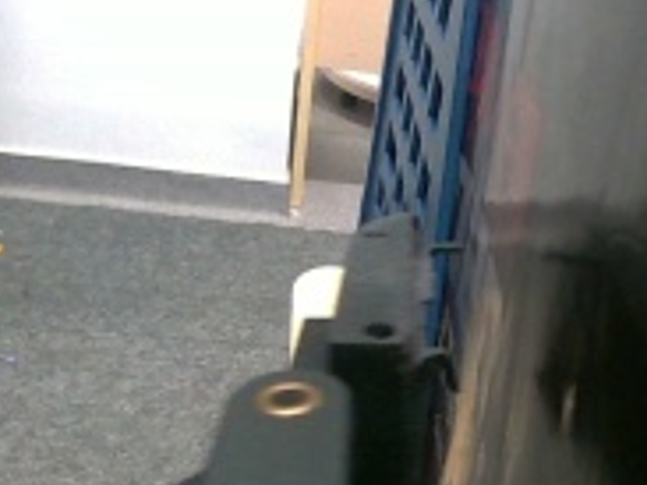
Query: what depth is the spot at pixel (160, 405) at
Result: approx. 1.17 m
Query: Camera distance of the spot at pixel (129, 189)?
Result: approx. 1.61 m
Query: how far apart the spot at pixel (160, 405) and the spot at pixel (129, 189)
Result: approx. 0.58 m
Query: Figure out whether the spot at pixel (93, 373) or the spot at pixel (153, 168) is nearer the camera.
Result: the spot at pixel (93, 373)
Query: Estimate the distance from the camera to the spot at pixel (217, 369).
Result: approx. 1.24 m
